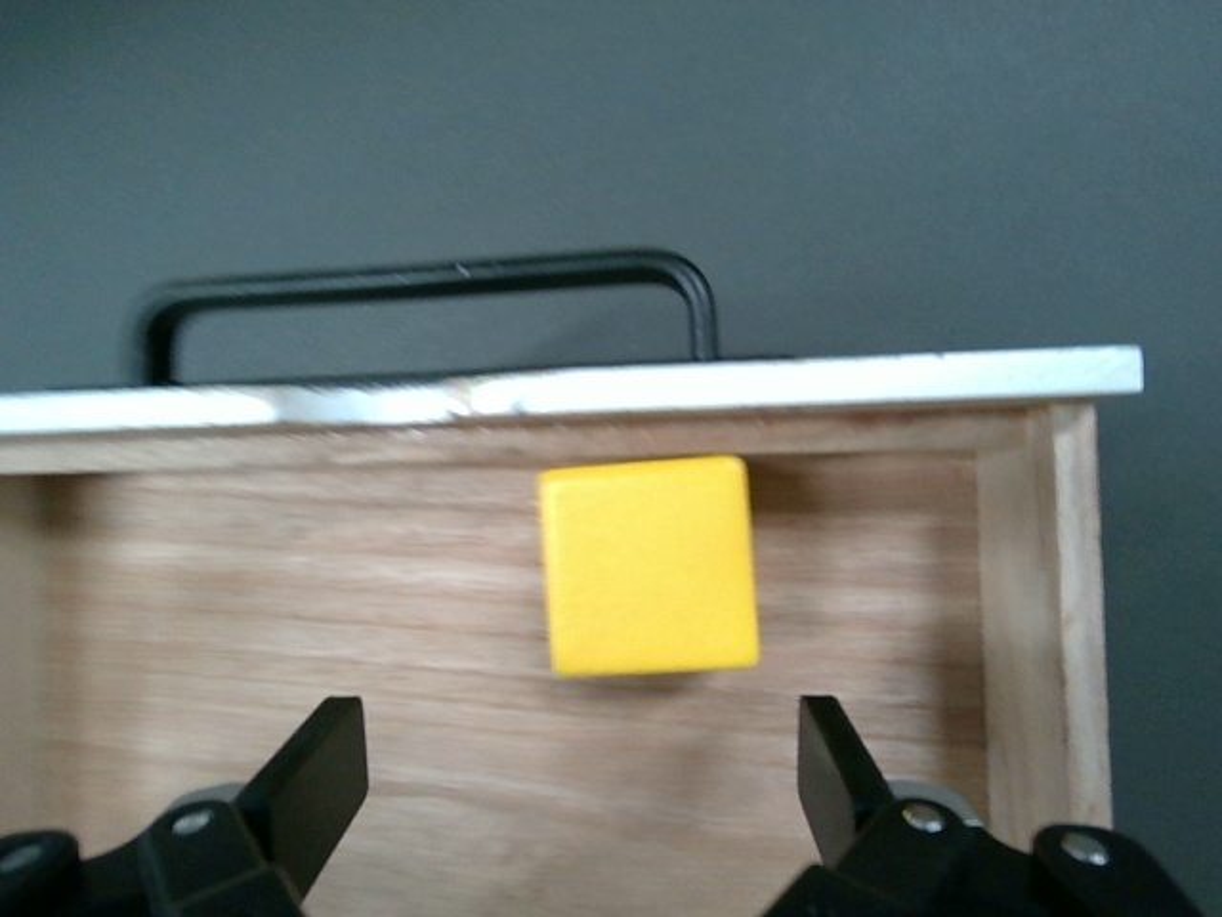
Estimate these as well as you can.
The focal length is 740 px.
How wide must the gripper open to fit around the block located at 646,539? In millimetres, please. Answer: Maybe 50 mm.
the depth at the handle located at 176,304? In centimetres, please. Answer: It's about 21.1 cm away.
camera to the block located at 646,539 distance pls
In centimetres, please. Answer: The camera is 17.9 cm from the block located at 646,539.
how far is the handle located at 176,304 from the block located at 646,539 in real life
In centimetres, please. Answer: That's roughly 15.2 cm.
